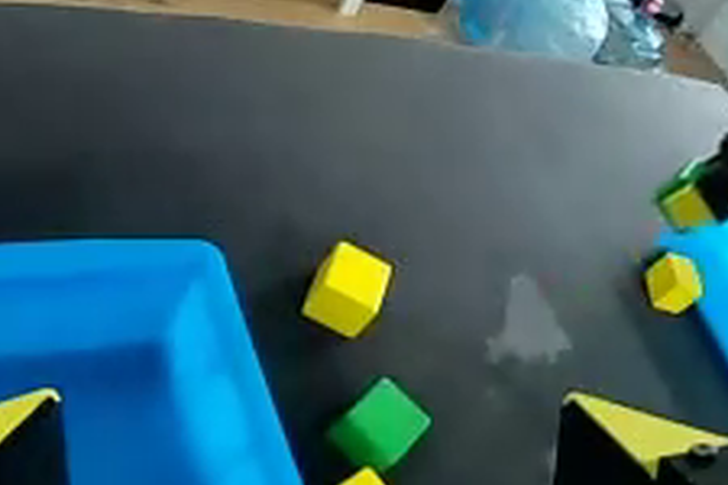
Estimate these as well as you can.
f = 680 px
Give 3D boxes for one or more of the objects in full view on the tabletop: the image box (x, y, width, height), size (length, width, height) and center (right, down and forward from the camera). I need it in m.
- yellow cube: [304, 242, 88, 94], [0.033, 0.033, 0.029], [-0.010, 0.026, 0.340] m

